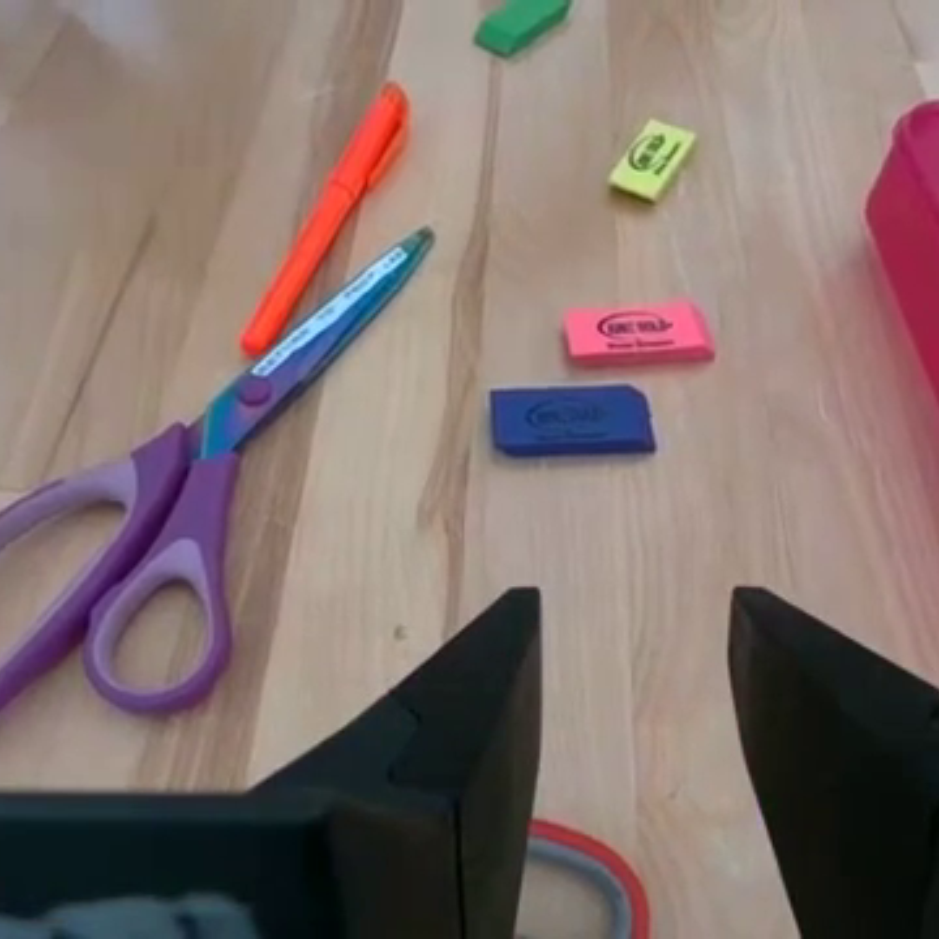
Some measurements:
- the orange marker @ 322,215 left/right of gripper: left
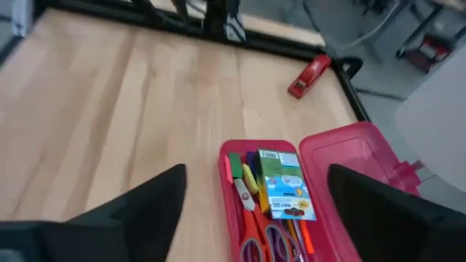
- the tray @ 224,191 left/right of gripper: left
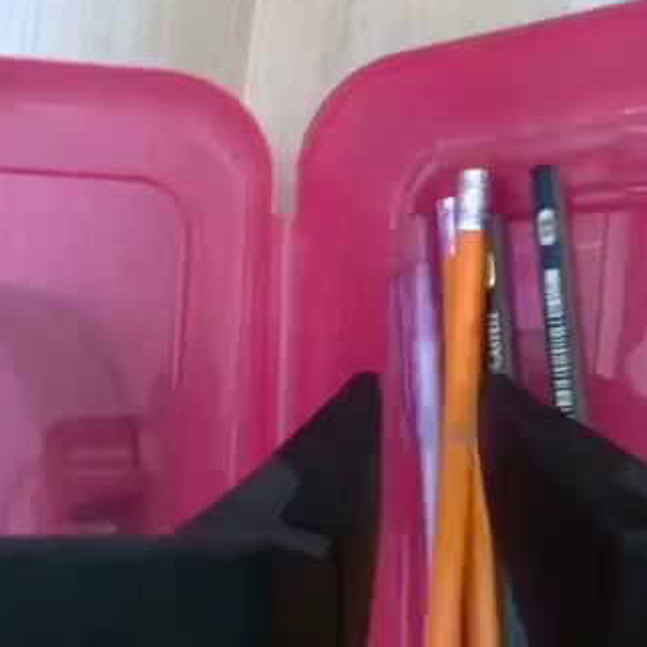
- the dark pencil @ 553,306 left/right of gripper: right
